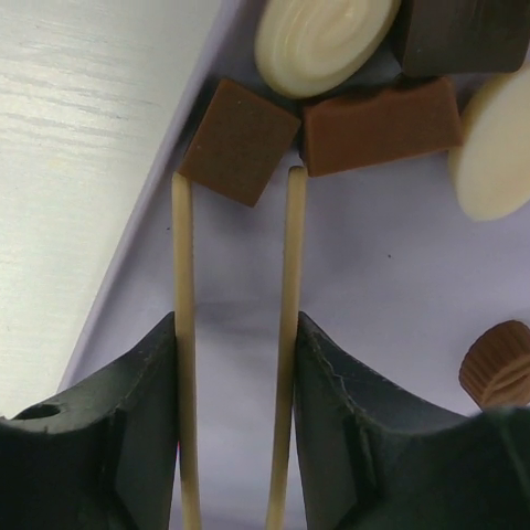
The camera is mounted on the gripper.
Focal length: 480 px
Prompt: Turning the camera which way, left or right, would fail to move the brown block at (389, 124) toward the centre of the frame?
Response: left

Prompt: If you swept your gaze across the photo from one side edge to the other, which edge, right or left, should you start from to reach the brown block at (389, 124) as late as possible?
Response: left

